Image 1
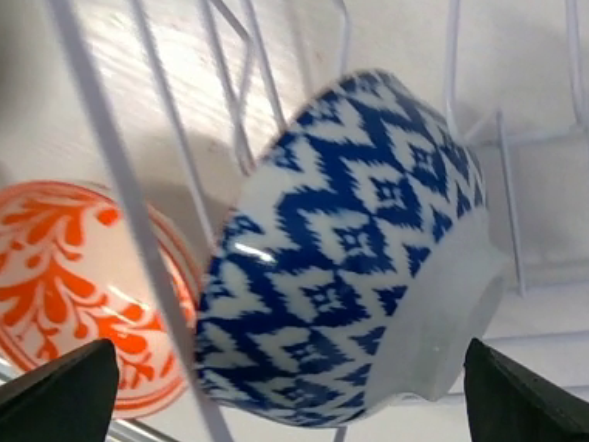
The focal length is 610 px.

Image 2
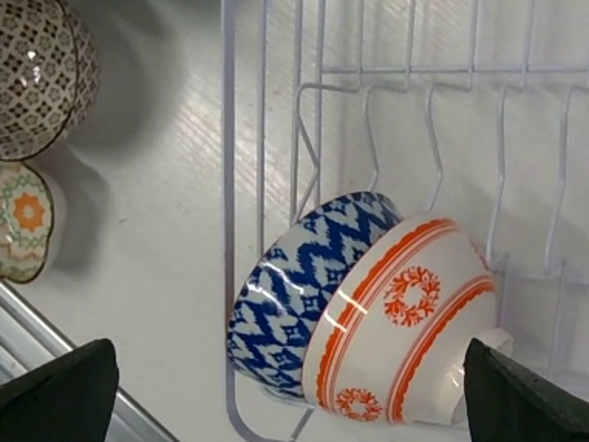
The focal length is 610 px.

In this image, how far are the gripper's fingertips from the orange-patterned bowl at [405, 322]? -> I'd put it at 11.0 centimetres.
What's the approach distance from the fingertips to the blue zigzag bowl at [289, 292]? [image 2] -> It's 8.4 centimetres.
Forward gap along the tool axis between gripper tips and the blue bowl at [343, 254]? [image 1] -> 1.6 centimetres.
